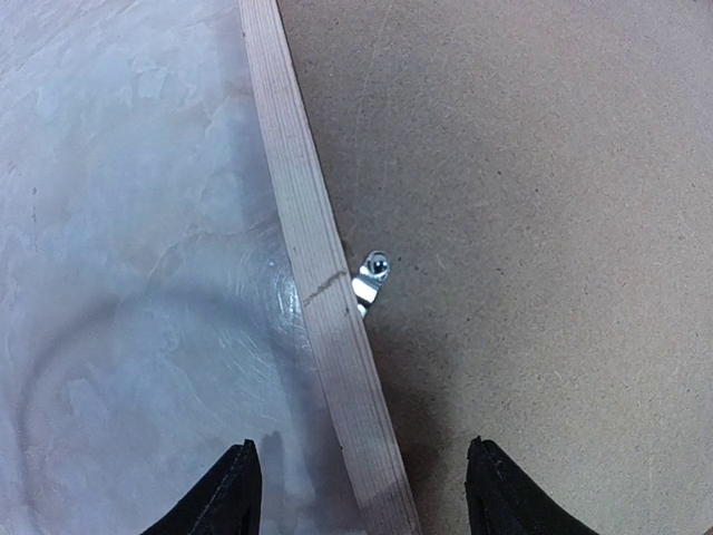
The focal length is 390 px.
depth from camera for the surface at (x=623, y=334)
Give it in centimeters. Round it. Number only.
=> 11
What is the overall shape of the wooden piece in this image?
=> The wooden piece is a long, straight, narrow strip.
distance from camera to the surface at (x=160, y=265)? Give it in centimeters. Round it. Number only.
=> 13
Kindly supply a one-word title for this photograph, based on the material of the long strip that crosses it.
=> Wood
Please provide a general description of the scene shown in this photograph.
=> A light wooden strip runs through the view, separating a brown, fine-grained board on the right from a pale, mottled surface on the left. A small, shiny metal piece rests against the strip on the brown side. Two black gripper fingertips are visible at the bottom edge.
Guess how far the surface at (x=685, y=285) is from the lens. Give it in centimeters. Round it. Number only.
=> 12
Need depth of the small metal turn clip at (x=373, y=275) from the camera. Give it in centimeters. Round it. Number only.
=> 12
